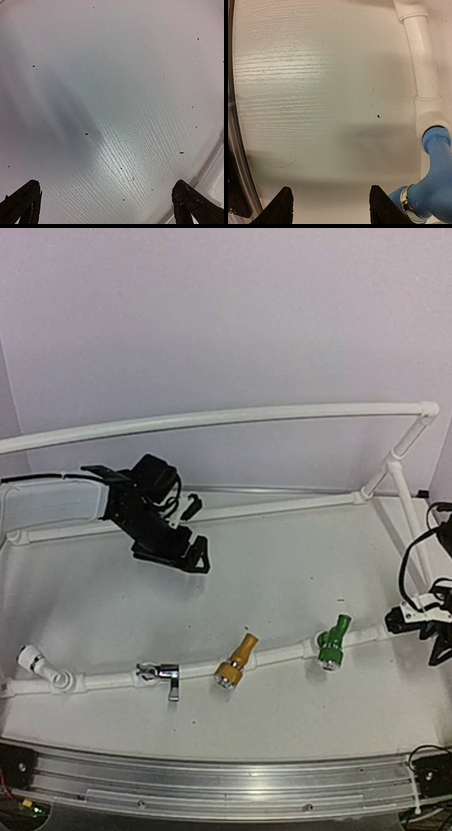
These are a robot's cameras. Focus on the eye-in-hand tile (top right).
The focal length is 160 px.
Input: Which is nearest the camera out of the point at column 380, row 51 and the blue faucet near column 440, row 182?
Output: The blue faucet near column 440, row 182.
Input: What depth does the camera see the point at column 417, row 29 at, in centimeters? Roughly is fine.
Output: 14 centimeters.
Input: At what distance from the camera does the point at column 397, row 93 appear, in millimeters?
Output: 179 millimeters.
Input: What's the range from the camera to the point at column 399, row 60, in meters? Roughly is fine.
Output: 0.17 meters.
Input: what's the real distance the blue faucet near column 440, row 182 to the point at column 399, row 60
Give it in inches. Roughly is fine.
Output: 5 inches.
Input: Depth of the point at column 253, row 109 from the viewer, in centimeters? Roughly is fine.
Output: 18 centimeters.
